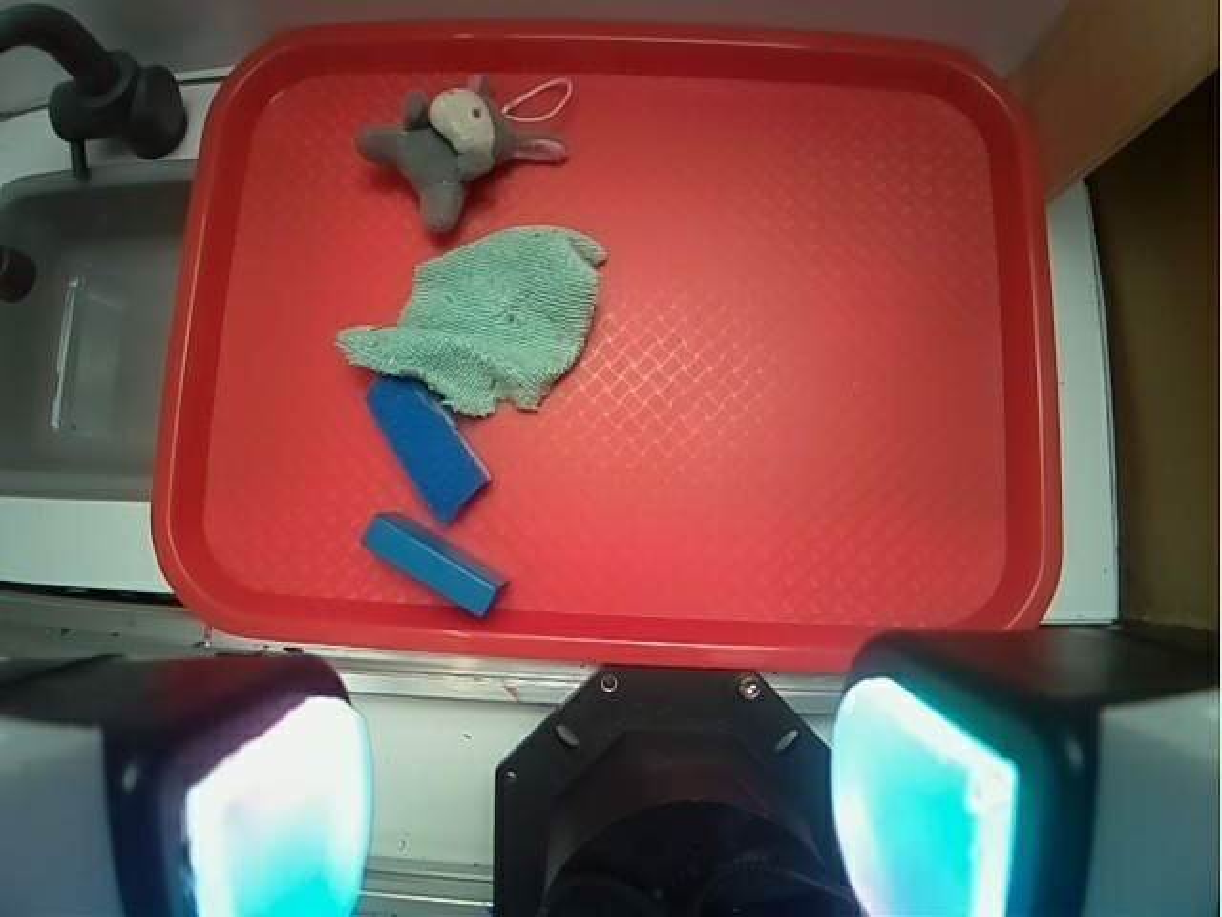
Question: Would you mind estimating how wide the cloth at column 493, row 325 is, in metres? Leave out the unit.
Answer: 0.088

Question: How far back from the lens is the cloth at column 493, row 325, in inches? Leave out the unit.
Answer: 11.4

